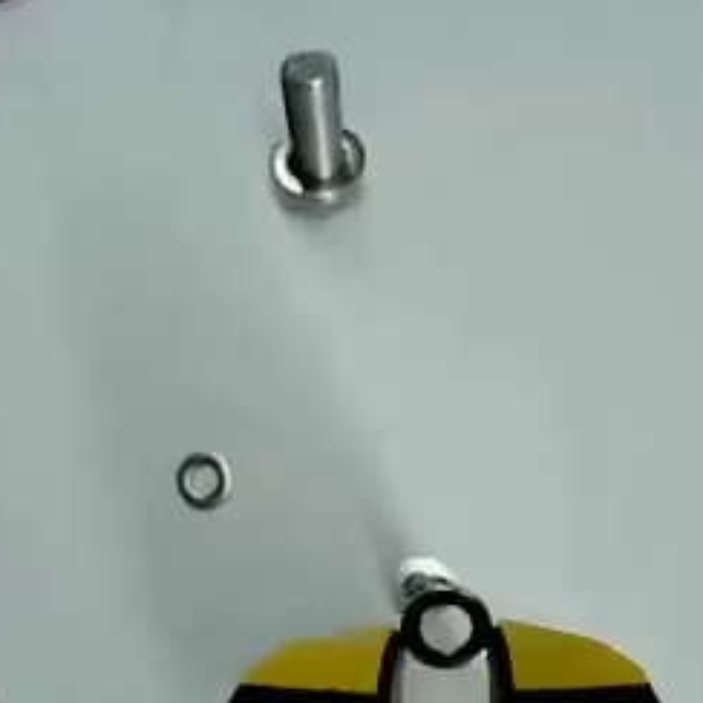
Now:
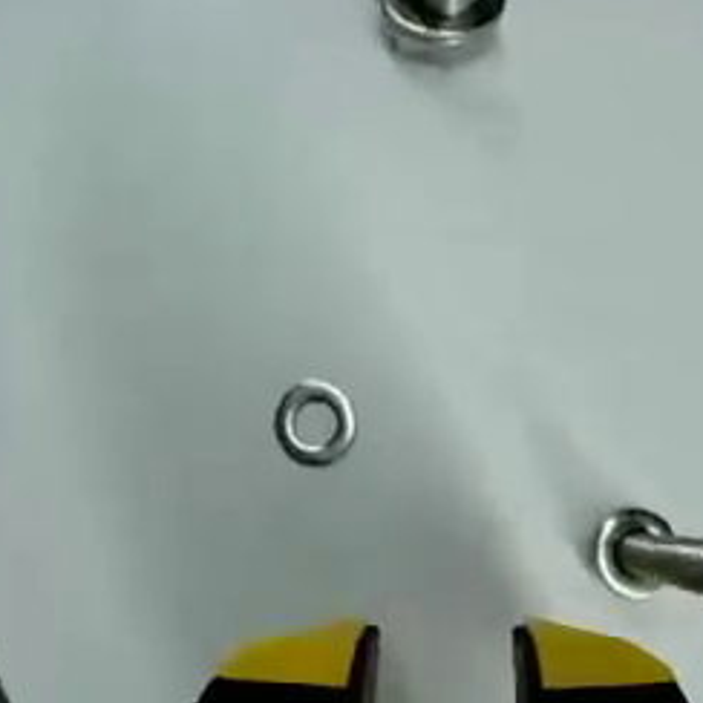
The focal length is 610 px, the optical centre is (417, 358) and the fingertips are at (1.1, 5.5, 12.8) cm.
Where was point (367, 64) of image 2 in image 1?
[257, 213]
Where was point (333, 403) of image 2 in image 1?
[217, 467]
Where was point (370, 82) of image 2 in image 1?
[259, 227]
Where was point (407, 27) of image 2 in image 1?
[290, 188]
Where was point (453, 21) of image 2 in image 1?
[326, 183]
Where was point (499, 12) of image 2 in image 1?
[360, 172]
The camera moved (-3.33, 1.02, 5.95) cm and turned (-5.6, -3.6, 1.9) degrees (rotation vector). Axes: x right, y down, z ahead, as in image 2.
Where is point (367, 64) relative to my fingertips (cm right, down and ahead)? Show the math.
Same point in image 1: (257, 213)
Lens distortion: too large to triangulate
Depth ≈ 16.8 cm
Right of the camera ≈ -1.5 cm
Down from the camera ≈ -8.8 cm
From the fingertips = (right, down, depth) - fingertips = (-1.5, -8.8, 16.8) - (1.1, 5.5, 12.8) = (-2.6, -14.3, 4.0) cm
Would the fingertips close on that exact spot? no
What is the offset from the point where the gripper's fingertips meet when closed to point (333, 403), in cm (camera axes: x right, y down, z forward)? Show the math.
Same point in image 1: (217, 467)
Lens distortion: too large to triangulate
Depth ≈ 14.4 cm
Right of the camera = (x - centre x) * depth / focal length = (333 - 417) * 14.4 / 610 = -2.0 cm
Down from the camera = (y - centre y) * depth / focal length = (403 - 358) * 14.4 / 610 = 1.1 cm
From the fingertips = (right, down, depth) - fingertips = (-2.0, 1.1, 14.4) - (1.1, 5.5, 12.8) = (-3.1, -4.4, 1.6) cm
Would the fingertips close on that exact spot? no
